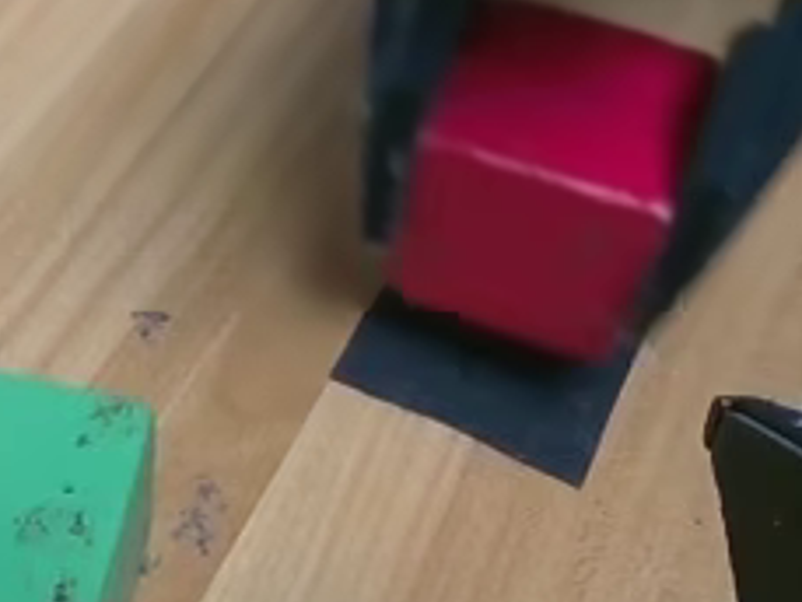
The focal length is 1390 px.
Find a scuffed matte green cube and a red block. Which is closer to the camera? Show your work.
Scuffed matte green cube: at (36, 505), depth ≈ 18.8 cm
Red block: at (558, 138), depth ≈ 21.1 cm
Comparison: 18.8 < 21.1
Closer to the camera: scuffed matte green cube
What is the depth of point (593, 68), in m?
0.22
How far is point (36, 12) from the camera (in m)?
0.30
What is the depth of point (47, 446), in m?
0.19
